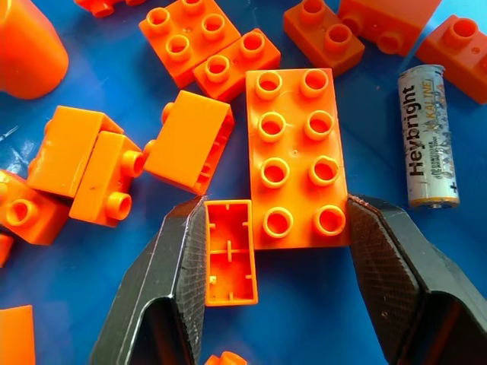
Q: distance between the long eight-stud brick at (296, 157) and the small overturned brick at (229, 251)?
Around 3.7 cm, point to point.
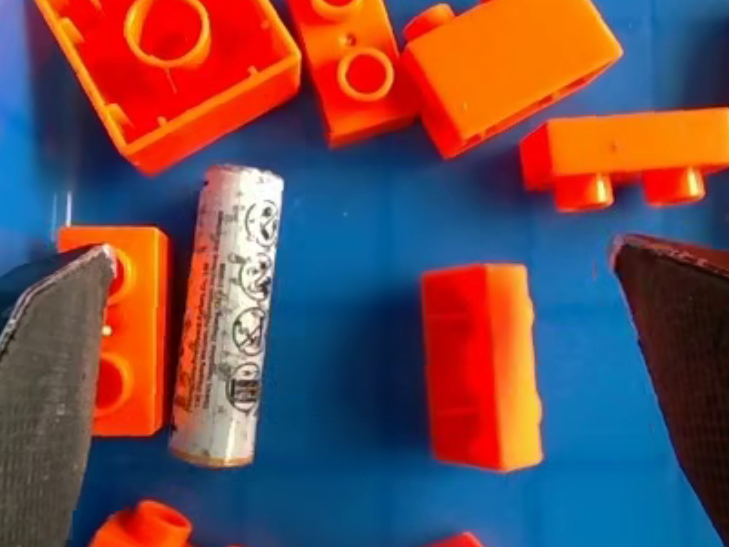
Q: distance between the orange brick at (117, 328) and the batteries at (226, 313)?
Around 1.7 cm, point to point.
